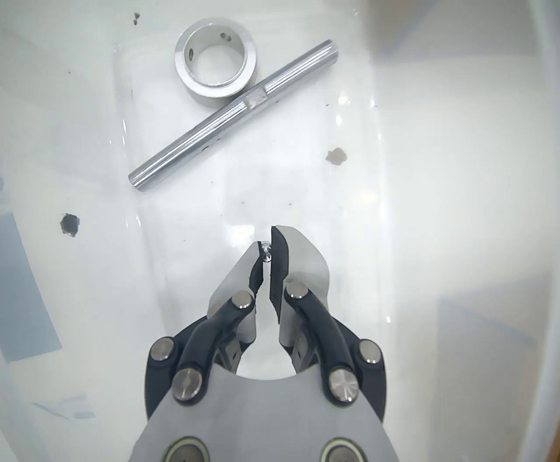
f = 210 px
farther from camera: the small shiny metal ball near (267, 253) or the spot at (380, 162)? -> Probably the spot at (380, 162).
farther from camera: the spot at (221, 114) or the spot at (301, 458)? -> Probably the spot at (221, 114).
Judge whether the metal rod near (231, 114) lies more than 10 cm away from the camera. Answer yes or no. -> Yes.
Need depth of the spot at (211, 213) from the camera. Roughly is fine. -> About 15 cm from the camera.
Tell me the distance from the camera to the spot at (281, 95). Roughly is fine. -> The depth is 14 cm.
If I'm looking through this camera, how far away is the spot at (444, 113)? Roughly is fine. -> Maybe 15 cm.
